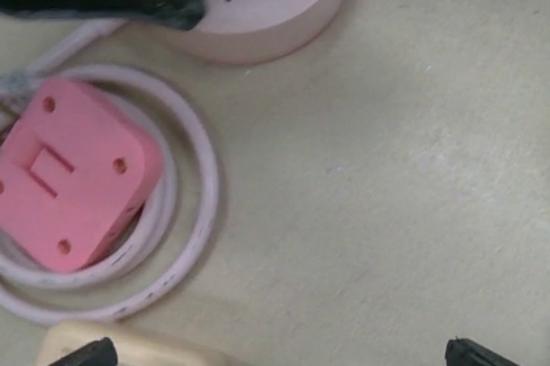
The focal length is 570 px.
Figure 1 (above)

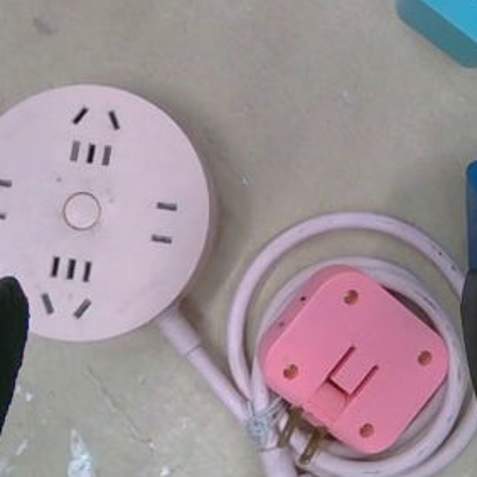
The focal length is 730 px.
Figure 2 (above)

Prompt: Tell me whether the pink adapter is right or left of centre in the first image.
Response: left

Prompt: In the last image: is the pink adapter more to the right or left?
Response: right

